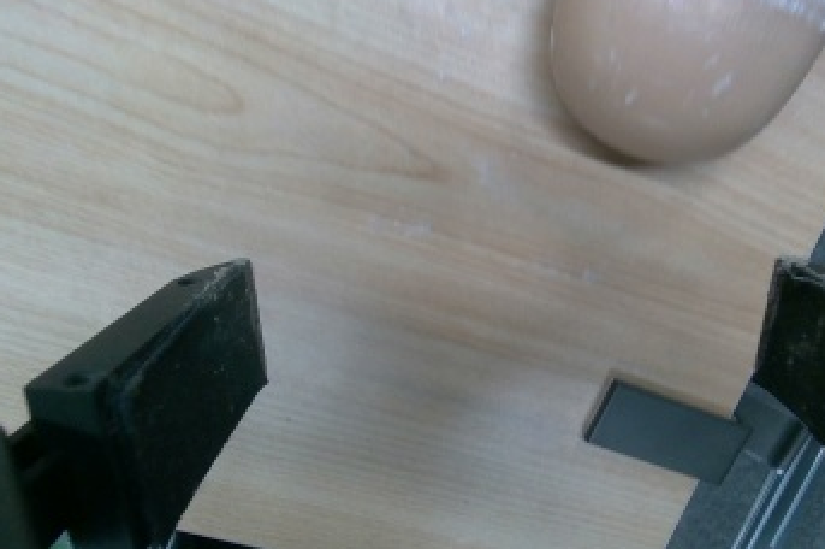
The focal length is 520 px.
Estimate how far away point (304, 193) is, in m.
0.129
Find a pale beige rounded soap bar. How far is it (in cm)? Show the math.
Pixel: (689, 49)
Edges: (554, 67), (809, 67)
Apparent size = 809 - 554 = 255 px
Real size ≈ 5.0 cm
Depth = focal length × real size / apparent size = 520 × 5.0 / 255 = 10.2 cm
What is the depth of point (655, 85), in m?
0.103
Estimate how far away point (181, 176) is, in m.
0.127
